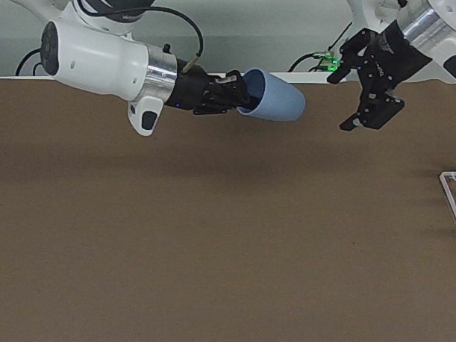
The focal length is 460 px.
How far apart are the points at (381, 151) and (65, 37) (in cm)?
79.9
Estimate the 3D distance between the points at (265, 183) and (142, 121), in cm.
44.1
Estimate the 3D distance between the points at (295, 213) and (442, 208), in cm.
32.8
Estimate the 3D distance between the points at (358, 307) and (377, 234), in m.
0.17
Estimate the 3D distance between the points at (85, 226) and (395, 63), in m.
0.69
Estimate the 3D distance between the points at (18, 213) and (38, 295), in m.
0.20
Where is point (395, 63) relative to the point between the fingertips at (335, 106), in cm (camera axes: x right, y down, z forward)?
4.6, -3.9, -12.5
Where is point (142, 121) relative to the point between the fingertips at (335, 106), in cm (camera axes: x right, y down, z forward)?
-30.3, 2.9, -4.7
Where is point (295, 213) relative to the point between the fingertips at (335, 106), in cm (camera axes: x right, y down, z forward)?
-1.5, 19.8, 27.3
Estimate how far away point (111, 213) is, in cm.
99.8
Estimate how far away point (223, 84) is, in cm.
71.8
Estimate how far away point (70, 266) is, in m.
0.93
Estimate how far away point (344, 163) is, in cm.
109.0
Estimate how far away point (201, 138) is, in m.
1.13
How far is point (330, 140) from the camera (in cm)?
113.3
